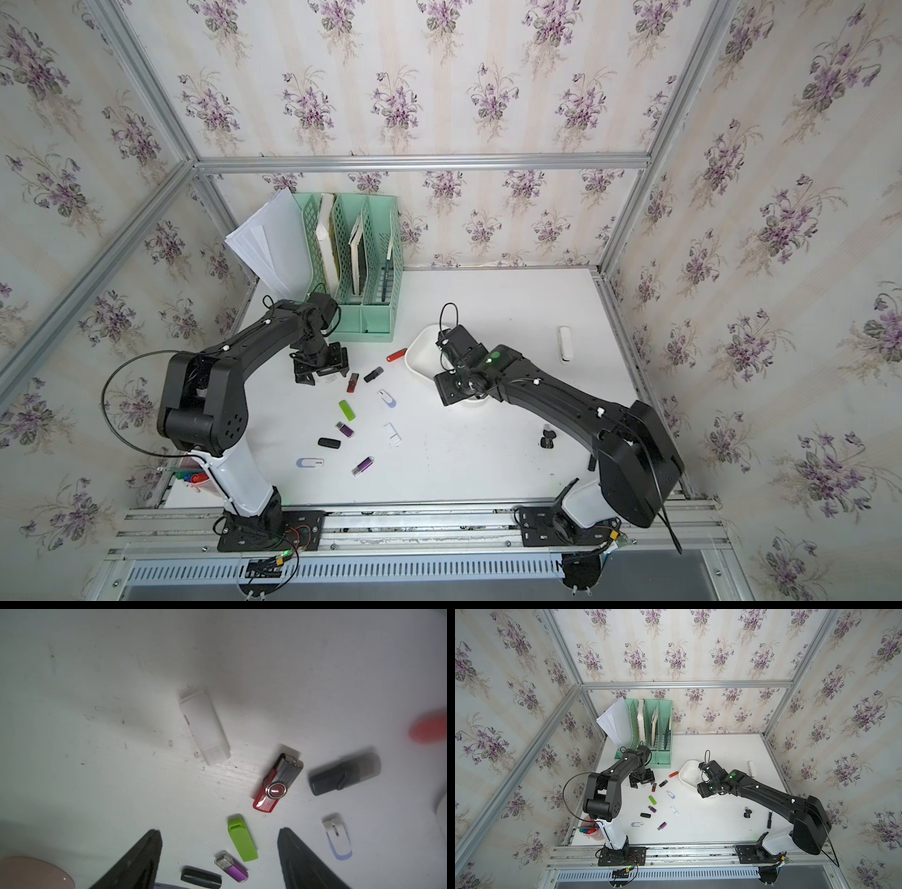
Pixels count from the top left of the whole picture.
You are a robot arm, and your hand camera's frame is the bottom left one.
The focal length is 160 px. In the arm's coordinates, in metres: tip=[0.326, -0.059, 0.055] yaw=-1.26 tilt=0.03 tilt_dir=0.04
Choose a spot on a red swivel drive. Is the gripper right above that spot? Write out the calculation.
Red swivel drive: pixel (278, 782)
Where the gripper would land: (221, 782)
Gap right in the image ≈ 0.047 m
Gap up in the image ≈ 0.008 m
Image right, in the arm's axes = (cos(yaw), sin(yaw)) = (cos(-1.26), sin(-1.26)) = (0.306, -0.952)
Image up, in the arm's axes = (-sin(yaw), cos(yaw)) = (0.952, 0.306)
Move = gap right * image right + gap up * image up = 0.047 * (0.306, -0.952) + 0.008 * (0.952, 0.306) = (0.022, -0.042) m
New position = tip + move = (0.326, -0.059) + (0.022, -0.042) = (0.348, -0.101) m
Length of the move = sqrt(0.022^2 + (-0.042)^2) = 0.047 m
Lined up (within 0.02 m)? 0.047 >= 0.02, so no
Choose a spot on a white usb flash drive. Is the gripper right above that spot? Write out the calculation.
White usb flash drive: pixel (204, 726)
Where the gripper would land: (221, 782)
Gap right in the image ≈ -0.012 m
Gap up in the image ≈ 0.050 m
Image right, in the arm's axes = (cos(yaw), sin(yaw)) = (cos(-1.26), sin(-1.26)) = (0.306, -0.952)
Image up, in the arm's axes = (-sin(yaw), cos(yaw)) = (0.952, 0.306)
Move = gap right * image right + gap up * image up = -0.012 * (0.306, -0.952) + 0.050 * (0.952, 0.306) = (0.044, 0.027) m
New position = tip + move = (0.326, -0.059) + (0.044, 0.027) = (0.370, -0.032) m
Length of the move = sqrt(0.044^2 + 0.027^2) = 0.052 m
Lined up (within 0.02 m)? 0.052 >= 0.02, so no
